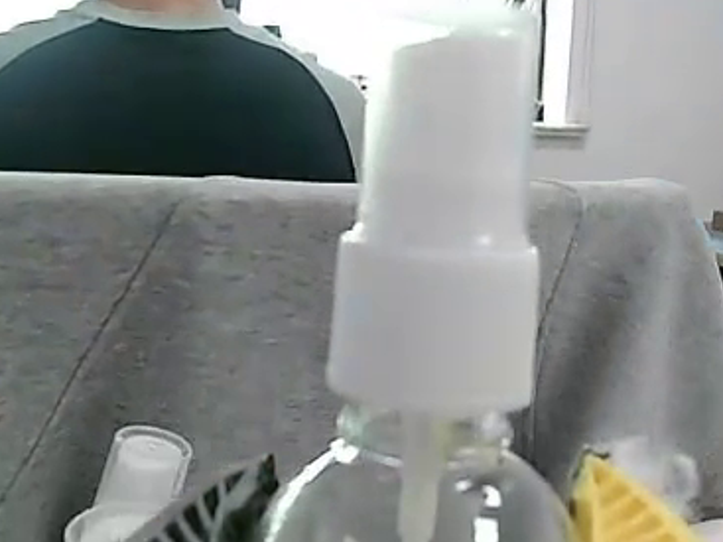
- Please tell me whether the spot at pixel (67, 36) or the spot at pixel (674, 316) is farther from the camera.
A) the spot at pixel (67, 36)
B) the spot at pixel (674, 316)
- A
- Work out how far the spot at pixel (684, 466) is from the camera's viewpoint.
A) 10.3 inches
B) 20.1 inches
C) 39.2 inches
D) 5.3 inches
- B
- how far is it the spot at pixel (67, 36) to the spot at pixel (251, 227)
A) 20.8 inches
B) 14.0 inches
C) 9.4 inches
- A
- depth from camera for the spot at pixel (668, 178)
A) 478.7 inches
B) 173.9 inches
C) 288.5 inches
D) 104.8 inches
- D
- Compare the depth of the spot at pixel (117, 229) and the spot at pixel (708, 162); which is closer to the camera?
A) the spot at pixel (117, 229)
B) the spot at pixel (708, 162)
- A
